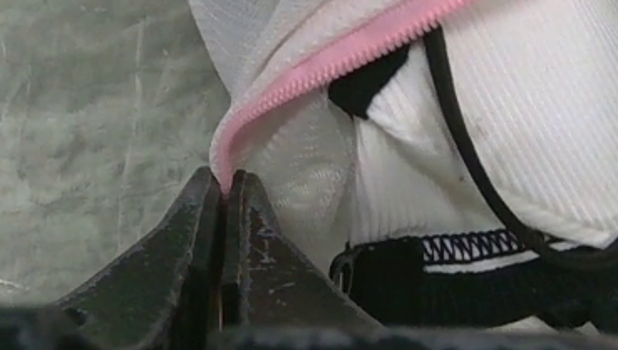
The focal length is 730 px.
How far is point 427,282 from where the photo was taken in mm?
136

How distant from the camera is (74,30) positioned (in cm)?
16.6

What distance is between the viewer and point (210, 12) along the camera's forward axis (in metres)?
0.149

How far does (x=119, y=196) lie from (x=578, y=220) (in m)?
0.104

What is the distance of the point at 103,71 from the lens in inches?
6.70

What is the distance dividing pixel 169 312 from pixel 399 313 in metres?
0.065

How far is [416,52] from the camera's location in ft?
0.435

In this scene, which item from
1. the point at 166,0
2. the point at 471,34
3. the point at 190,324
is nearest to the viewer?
the point at 190,324

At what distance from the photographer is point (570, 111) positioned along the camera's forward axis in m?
0.141

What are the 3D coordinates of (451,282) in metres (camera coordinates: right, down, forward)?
(0.026, 0.019, 0.137)

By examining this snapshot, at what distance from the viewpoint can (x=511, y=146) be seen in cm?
13.8

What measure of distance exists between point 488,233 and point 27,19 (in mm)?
112

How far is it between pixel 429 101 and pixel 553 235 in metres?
0.036

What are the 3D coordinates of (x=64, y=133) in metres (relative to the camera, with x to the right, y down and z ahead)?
(-0.059, -0.010, 0.170)

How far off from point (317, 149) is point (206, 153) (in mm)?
51

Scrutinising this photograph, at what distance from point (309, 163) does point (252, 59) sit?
0.90 inches

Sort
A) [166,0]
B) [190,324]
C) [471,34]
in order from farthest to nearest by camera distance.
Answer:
1. [166,0]
2. [471,34]
3. [190,324]

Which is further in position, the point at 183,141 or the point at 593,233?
the point at 183,141

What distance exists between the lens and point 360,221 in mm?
140

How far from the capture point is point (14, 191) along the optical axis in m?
0.169

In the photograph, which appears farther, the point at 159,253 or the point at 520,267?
the point at 520,267

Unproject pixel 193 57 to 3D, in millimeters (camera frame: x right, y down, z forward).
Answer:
(-29, -29, 177)
